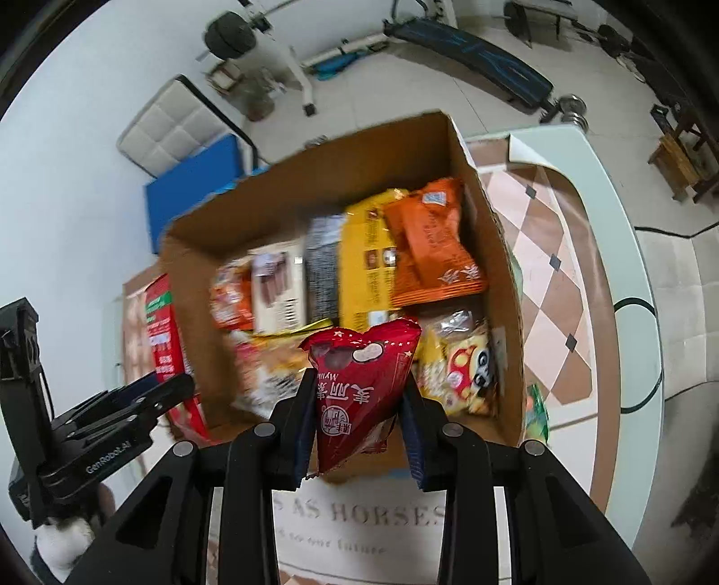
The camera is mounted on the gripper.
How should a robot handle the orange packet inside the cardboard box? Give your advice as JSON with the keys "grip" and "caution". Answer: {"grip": "pinch it gently across the wrapper and lift it straight up out of the box", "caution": "avoid squeezing hard, as that could crush the contents or burst the wrapper"}
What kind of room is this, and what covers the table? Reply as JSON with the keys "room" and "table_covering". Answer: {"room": "an indoor room with a tiled floor and exercise equipment", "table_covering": "a cloth or mat with a brown and cream diamond pattern and printed lettering"}
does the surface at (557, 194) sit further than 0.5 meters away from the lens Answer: no
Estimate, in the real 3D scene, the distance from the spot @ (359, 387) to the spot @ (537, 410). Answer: Around 0.224 meters, point to point.
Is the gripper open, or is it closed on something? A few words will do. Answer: Closed on a red packet
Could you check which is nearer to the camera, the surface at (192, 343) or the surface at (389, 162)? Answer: The surface at (389, 162).
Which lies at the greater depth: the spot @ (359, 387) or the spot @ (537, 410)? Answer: The spot @ (537, 410), it's more distant.
